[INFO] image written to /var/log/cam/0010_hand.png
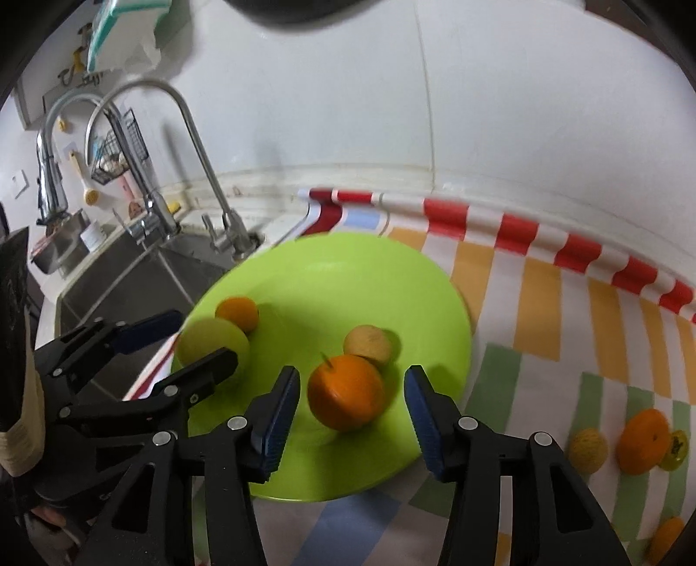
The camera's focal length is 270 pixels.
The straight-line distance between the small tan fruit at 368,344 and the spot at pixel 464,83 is 220 mm.
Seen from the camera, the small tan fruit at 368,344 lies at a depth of 151 mm.
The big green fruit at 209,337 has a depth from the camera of 147 mm.
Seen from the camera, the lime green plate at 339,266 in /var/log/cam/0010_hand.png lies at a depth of 231 mm.
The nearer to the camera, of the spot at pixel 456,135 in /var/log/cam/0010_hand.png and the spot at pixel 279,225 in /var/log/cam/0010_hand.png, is the spot at pixel 456,135 in /var/log/cam/0010_hand.png.
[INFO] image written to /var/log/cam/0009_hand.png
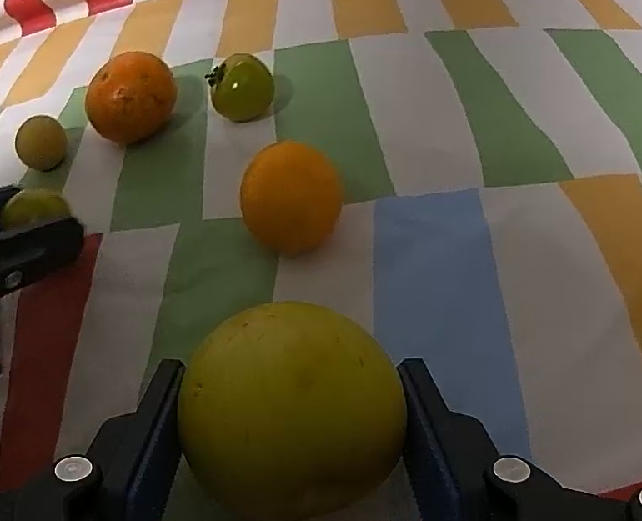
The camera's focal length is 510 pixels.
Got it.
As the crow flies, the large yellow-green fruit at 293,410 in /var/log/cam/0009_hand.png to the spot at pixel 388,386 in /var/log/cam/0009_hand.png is 21 mm.
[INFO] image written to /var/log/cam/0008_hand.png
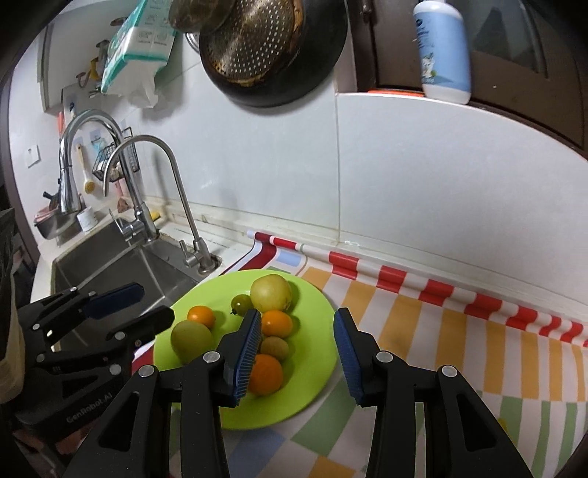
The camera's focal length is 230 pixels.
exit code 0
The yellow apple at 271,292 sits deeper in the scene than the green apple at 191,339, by 49 mm.
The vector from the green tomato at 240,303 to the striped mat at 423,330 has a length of 226 mm.
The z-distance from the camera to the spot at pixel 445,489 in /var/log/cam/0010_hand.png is 108 mm.
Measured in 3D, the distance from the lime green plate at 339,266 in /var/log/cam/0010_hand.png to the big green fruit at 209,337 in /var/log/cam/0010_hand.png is 125 mm.
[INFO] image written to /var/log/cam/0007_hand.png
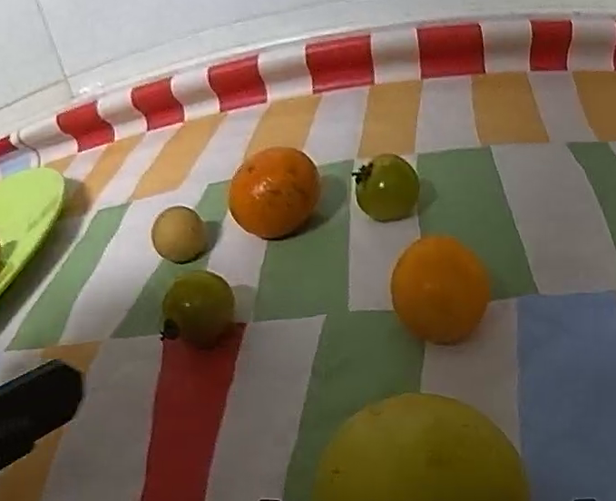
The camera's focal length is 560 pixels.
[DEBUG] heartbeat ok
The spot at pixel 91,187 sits 373 mm from the camera.
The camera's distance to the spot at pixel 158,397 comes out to 197 mm.
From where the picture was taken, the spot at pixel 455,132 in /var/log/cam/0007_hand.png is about 299 mm away.
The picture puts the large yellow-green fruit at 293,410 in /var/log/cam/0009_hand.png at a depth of 90 mm.
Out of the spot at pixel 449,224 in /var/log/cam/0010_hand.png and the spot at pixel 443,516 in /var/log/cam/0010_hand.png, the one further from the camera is the spot at pixel 449,224 in /var/log/cam/0010_hand.png.
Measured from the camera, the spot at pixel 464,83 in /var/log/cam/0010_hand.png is 152 mm away.
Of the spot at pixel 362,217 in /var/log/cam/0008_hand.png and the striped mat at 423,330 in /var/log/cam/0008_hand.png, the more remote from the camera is the spot at pixel 362,217 in /var/log/cam/0008_hand.png.
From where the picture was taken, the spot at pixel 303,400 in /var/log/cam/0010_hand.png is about 157 mm away.
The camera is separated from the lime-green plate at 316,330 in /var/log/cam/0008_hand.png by 239 mm.
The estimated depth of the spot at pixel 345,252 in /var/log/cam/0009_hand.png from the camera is 167 mm.
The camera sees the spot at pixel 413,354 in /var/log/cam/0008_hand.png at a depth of 210 mm.
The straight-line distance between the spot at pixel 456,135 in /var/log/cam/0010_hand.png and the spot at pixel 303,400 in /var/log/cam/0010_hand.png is 245 mm.
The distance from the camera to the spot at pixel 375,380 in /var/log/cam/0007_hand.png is 177 mm.
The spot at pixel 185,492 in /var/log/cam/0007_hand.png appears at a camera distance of 162 mm.
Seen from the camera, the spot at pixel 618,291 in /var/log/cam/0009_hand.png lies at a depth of 145 mm.
